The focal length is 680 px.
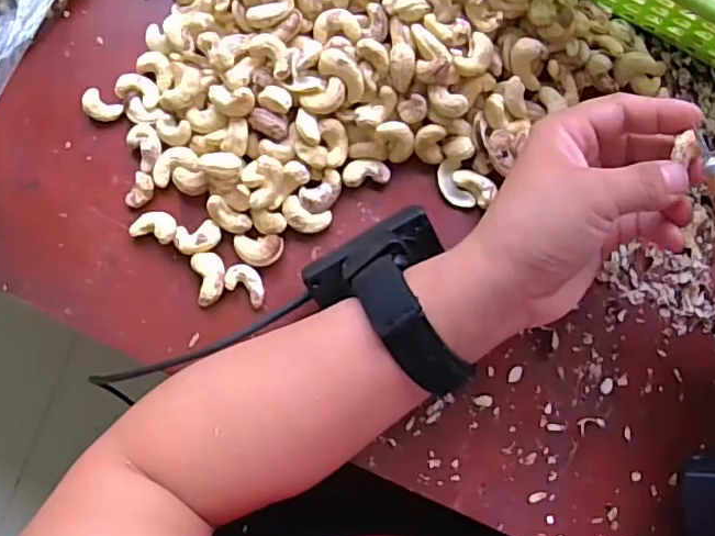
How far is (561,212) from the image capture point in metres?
0.259

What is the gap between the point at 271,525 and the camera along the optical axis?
0.434m

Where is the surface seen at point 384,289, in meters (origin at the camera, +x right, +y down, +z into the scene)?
(0.012, 0.009, 0.289)

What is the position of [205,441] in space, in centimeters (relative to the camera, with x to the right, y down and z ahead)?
(-6.6, 7.8, 29.3)

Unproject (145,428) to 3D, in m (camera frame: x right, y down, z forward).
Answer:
(-0.097, 0.076, 0.300)

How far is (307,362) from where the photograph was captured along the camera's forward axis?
11.48 inches

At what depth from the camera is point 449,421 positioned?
34.8cm

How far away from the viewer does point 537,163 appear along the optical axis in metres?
0.278

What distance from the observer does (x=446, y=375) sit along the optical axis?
29.2cm

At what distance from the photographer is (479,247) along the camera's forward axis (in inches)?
10.97

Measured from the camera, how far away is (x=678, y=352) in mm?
345

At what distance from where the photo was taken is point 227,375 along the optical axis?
0.298 metres
